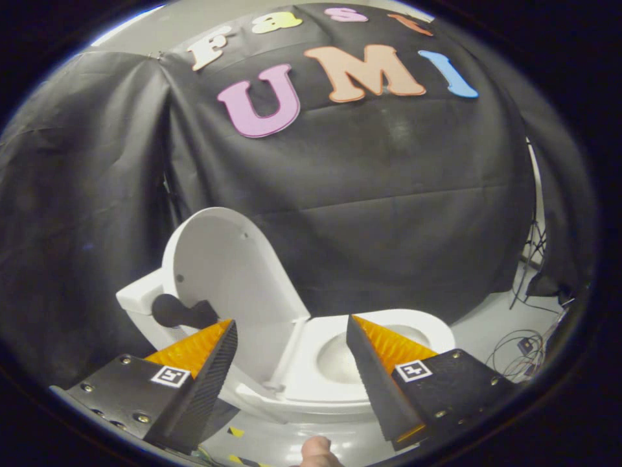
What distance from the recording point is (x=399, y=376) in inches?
2.55

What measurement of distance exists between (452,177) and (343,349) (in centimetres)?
69.5

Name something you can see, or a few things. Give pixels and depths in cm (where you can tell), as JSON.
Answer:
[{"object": "toilet", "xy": [324, 383], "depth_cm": 29.4}, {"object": "small square marker", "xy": [170, 375], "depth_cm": 5.4}, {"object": "tank", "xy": [140, 300], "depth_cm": 21.6}, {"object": "lid", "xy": [228, 272]}, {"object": "seat", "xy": [429, 327], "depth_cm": 39.6}, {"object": "floor", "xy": [486, 325]}]

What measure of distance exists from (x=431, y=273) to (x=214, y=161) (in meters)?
0.969

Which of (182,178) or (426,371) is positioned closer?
(426,371)

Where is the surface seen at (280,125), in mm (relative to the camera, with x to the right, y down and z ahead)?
(-97, -439, 657)

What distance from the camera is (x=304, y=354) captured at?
1.281ft

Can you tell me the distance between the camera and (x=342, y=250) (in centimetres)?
75.9

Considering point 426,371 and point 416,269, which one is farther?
point 416,269

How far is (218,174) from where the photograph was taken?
2.452 ft

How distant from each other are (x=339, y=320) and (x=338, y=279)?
0.321 metres

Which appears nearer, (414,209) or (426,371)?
(426,371)

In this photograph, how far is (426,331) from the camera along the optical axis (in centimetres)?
39.0

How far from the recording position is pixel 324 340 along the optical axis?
0.416 m

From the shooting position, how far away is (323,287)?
2.696ft

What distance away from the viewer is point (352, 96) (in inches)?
22.38

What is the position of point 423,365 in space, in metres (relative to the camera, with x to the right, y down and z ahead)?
(0.053, 0.067, 0.068)

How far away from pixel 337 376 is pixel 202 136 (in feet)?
3.249
